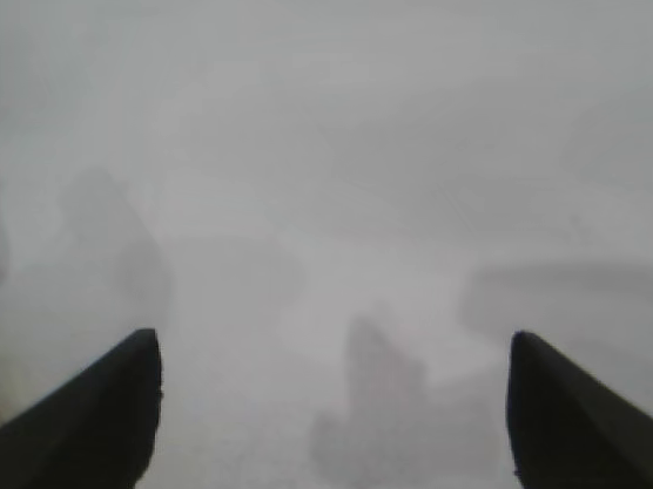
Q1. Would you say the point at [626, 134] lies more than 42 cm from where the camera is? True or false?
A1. False.

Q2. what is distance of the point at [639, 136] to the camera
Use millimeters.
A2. 216 mm.

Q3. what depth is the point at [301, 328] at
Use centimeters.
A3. 25.3 cm.

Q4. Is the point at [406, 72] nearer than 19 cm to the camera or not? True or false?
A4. False.

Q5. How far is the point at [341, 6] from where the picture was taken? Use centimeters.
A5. 27.9 cm.

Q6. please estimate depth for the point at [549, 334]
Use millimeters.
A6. 215 mm.

